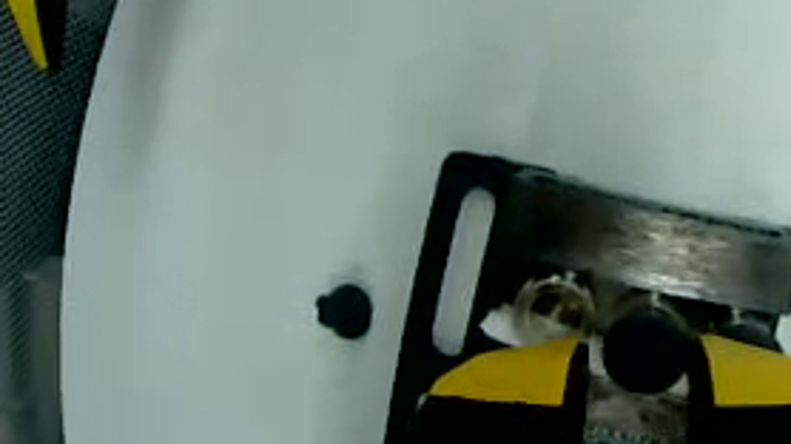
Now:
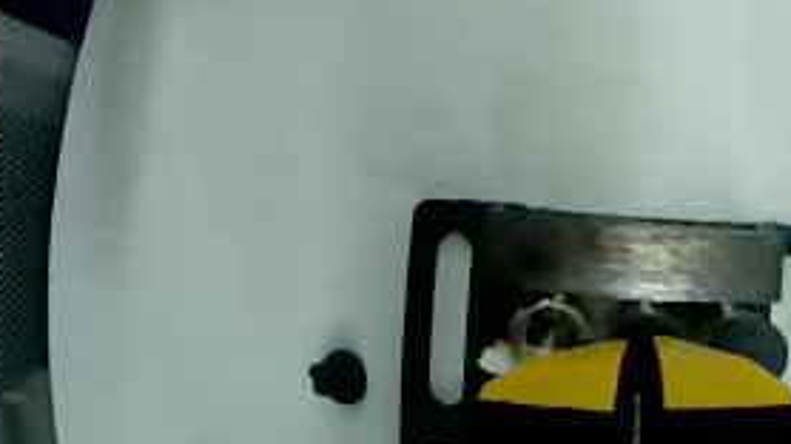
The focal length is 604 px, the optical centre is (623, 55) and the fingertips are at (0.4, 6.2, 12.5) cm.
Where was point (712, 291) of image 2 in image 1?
[724, 293]
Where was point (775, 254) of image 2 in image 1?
out of view
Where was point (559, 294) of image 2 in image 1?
[570, 272]
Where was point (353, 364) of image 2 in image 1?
[361, 301]
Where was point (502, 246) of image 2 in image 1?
[519, 216]
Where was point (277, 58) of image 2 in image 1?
[325, 4]
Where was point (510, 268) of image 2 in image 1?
[524, 240]
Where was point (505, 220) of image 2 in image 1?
[528, 190]
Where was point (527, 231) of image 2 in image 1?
[548, 206]
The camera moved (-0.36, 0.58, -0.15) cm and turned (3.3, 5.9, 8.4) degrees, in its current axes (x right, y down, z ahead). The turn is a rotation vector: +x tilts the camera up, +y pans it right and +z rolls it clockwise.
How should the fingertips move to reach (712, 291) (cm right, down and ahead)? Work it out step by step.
In image 1: (724, 293)
Lens distortion: large, but it mostly cancels out here
With the camera's turn undone = (724, 293) rotated by (-3.3, -5.9, -8.4) degrees = (699, 317)
Disparity in y = 317 − 291 = 26 px
Pixels from centre = 317 − 55 = 262 px
Depth = (focal length × move down − pixels from centre × move ahead) / disparity = (604 × 0.58 − 262 × (-0.15)) / 26 = (350.32 − (-39.3)) / 26 = 389.62 / 26 = 15.0 cm
Right of the camera ≈ 2.4 cm
Down from the camera ≈ 6.3 cm
Offset = (right, down, depth) − fingertips = (2.4, 6.3, 15.0) − (0.4, 6.2, 12.5) = (2.0, 0.1, 2.5) cm
Between the fingers? no
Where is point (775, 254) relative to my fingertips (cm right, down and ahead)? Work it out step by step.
In image 1: out of view, so can't triangulate
Depth by eye ≈ 14.6 cm
Right of the camera ≈ 3.9 cm
Down from the camera ≈ 5.1 cm
Offset = (right, down, depth) − fingertips = (3.9, 5.1, 14.6) − (0.4, 6.2, 12.5) = (3.5, -1.1, 2.1) cm
Between the fingers? no
